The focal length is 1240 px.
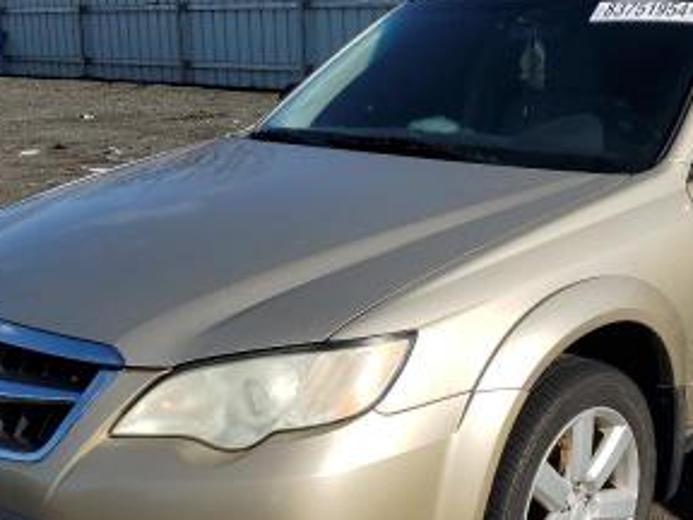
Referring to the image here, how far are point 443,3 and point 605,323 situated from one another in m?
1.83

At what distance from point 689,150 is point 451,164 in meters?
0.68

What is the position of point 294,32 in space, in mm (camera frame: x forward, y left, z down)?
(19236, 778, -3461)

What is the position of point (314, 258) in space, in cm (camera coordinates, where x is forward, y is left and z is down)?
(295, 8, 0)

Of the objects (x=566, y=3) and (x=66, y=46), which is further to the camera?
(x=66, y=46)

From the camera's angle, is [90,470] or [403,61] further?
[403,61]

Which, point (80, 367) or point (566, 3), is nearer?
point (80, 367)

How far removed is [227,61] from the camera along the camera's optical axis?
68.3 feet

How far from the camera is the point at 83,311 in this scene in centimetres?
287

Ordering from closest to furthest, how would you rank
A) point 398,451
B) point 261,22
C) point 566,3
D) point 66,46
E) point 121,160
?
point 398,451 < point 566,3 < point 121,160 < point 261,22 < point 66,46

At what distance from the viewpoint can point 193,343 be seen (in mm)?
2685

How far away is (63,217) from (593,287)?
4.97 feet

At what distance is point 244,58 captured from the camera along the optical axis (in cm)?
2046

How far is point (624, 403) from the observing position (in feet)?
10.3

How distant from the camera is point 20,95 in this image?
21.9 metres

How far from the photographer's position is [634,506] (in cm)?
324

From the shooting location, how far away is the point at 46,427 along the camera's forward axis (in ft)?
9.07

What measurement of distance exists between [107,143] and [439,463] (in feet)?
39.8

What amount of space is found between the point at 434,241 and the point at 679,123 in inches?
38.8

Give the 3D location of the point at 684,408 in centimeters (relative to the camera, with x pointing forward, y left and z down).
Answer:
(341, -95, 41)

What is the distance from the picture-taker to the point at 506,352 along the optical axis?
2773 millimetres

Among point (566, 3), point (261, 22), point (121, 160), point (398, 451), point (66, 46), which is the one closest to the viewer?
point (398, 451)

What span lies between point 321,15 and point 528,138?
15373 mm
